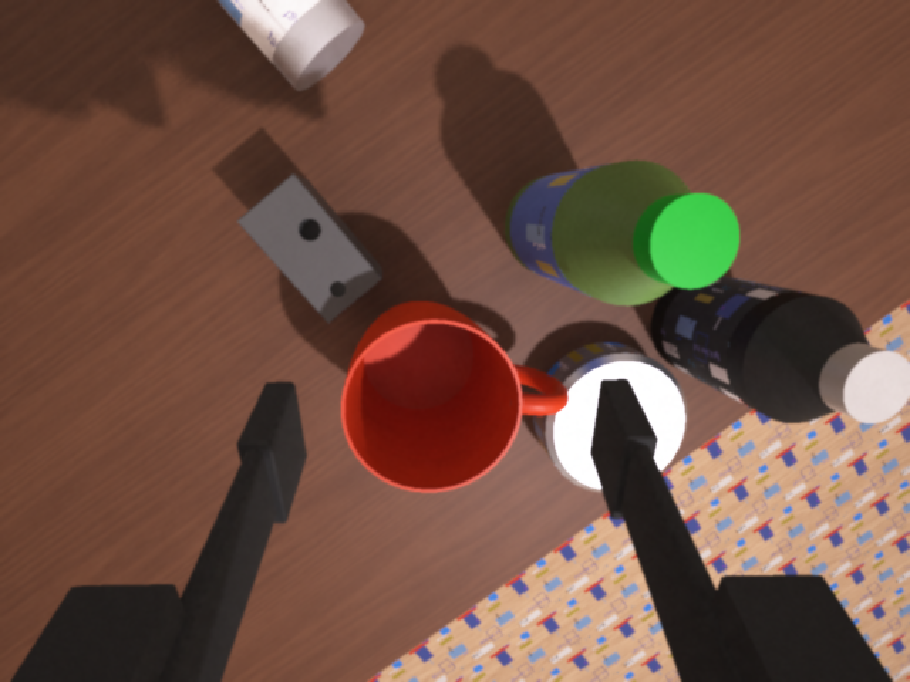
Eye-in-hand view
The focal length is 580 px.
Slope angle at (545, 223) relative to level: 90 degrees
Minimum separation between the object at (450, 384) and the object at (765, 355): 7.2 centimeters
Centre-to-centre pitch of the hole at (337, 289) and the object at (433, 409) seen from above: 6.2 centimeters
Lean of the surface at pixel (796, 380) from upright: 34 degrees
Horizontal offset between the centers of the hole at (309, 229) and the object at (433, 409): 9.1 centimeters
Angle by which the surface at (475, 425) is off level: 86 degrees
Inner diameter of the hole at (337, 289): 0.7 centimeters
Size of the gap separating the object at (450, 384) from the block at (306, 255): 1.4 centimeters
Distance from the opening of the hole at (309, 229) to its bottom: 1.6 centimeters
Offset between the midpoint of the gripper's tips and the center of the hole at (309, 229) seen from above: 5.8 centimeters
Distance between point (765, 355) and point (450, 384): 16.4 centimeters
